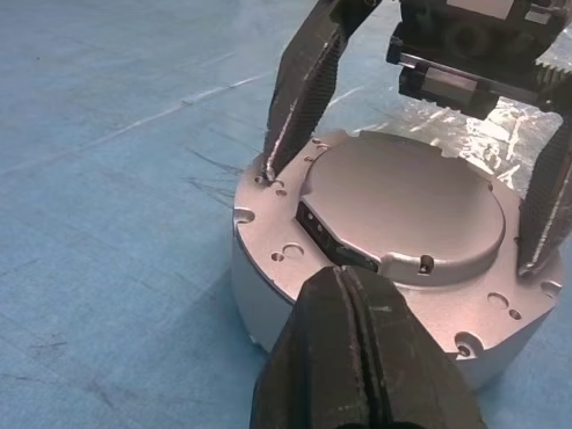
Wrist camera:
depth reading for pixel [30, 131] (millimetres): 207
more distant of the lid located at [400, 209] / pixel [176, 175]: pixel [176, 175]
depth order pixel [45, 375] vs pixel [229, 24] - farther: pixel [229, 24]
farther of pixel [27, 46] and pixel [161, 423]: pixel [27, 46]
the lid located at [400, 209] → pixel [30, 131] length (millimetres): 171
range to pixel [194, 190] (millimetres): 187
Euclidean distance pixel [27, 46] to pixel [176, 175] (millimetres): 170
